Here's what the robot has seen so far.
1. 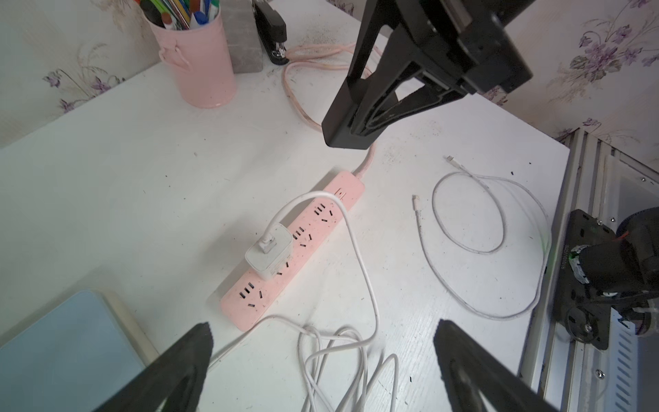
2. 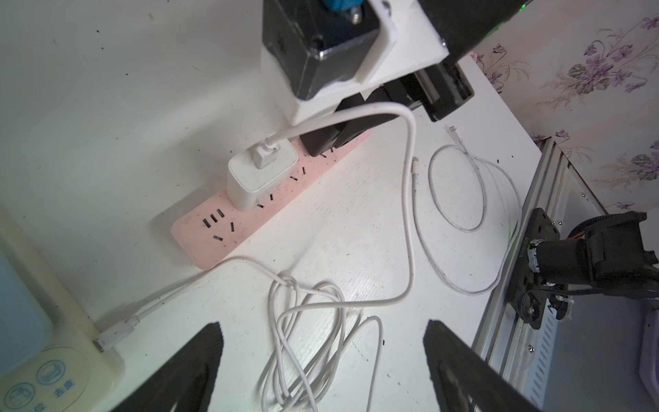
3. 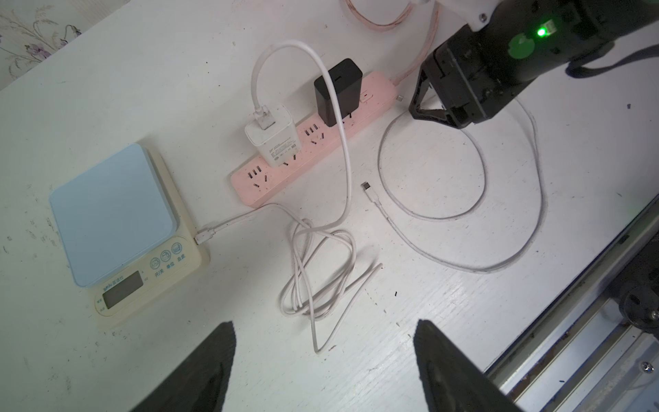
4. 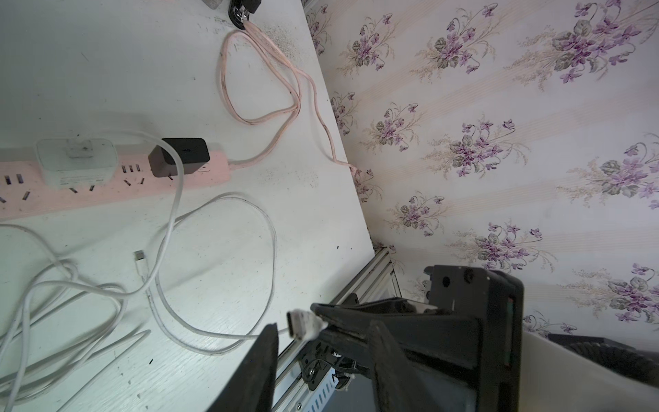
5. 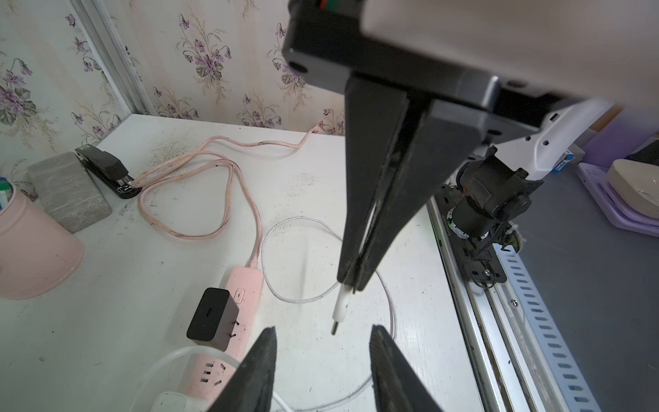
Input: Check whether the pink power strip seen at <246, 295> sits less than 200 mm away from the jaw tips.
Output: No.
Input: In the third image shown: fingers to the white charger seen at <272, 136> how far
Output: About 175 mm.
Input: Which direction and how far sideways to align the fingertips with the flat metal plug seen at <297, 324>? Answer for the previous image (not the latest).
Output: 13 mm to the left.
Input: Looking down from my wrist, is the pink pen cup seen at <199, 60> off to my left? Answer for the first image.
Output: Yes.
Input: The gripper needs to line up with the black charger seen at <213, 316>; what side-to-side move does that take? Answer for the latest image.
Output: 114 mm to the left.
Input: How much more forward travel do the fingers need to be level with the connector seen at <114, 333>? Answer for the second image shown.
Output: About 41 mm.
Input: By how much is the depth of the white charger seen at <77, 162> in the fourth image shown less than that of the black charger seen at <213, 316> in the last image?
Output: 47 mm.
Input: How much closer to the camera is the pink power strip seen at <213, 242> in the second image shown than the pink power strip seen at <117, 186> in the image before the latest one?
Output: 63 mm.
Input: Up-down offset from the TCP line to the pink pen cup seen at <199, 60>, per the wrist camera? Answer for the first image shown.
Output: 108 mm up.
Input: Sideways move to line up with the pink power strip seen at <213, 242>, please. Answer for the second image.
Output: 90 mm to the left.
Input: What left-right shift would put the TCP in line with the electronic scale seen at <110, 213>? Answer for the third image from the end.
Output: 253 mm to the left.
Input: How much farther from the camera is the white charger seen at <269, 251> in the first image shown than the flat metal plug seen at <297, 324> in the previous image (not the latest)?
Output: 114 mm.
